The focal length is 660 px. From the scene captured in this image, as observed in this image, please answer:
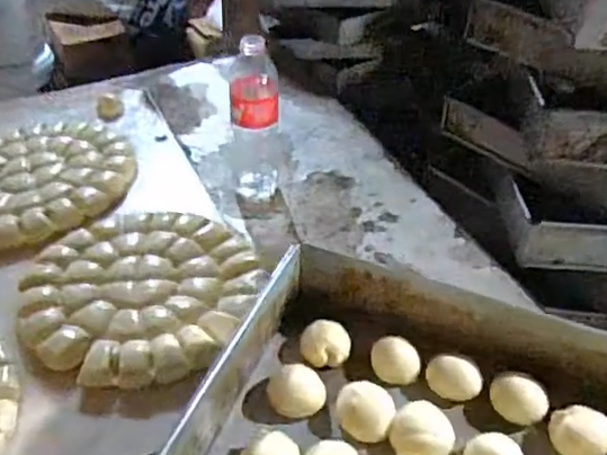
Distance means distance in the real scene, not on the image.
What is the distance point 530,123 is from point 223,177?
0.426 meters

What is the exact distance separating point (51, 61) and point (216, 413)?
2244 mm

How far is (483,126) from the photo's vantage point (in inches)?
34.80

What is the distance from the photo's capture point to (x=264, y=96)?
84.4 cm

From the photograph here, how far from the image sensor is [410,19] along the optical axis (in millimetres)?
1705

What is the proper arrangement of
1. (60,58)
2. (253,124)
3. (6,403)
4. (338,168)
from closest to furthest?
1. (6,403)
2. (253,124)
3. (338,168)
4. (60,58)

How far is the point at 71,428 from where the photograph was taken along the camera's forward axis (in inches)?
24.56

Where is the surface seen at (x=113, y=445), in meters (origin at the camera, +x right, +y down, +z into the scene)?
(-0.181, 0.208, 0.621)

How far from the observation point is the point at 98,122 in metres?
1.030

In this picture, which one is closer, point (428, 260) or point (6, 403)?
point (6, 403)

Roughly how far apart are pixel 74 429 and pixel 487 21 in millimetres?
700

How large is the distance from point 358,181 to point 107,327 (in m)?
0.427

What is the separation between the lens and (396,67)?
175.0 centimetres

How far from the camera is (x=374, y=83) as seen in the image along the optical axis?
1767 millimetres

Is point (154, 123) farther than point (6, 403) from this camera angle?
Yes

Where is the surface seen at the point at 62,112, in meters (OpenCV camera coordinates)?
(-0.392, -0.188, 1.054)

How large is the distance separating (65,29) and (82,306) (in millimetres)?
2012

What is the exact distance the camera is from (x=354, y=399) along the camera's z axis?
21.77 inches

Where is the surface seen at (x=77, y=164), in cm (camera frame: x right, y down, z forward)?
(-32.9, -9.1, 94.5)

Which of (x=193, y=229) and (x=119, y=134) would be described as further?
(x=119, y=134)

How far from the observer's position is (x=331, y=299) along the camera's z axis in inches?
25.18

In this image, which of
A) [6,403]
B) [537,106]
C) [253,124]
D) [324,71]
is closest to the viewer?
[6,403]

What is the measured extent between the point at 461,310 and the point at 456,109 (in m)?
0.381
